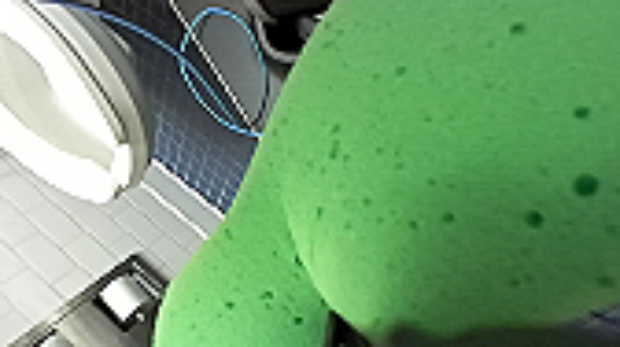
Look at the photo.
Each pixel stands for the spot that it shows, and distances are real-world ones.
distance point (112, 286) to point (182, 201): 34.1 centimeters
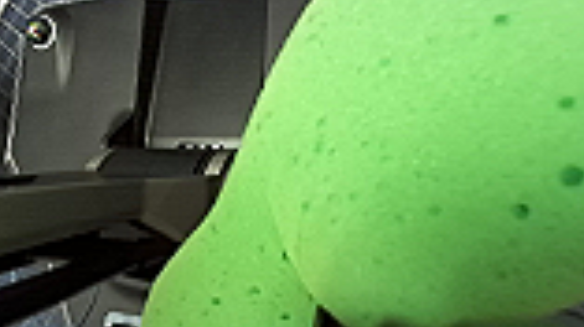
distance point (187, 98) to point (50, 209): 33.2 centimeters
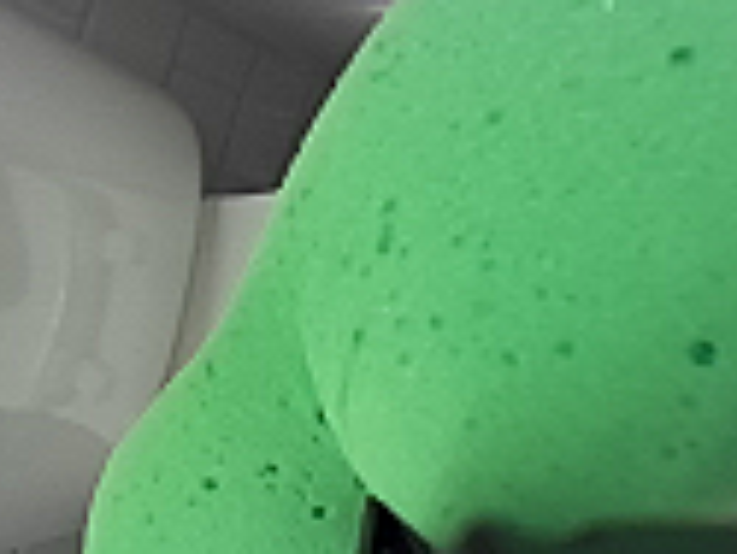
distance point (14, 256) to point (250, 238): 13.6 centimeters
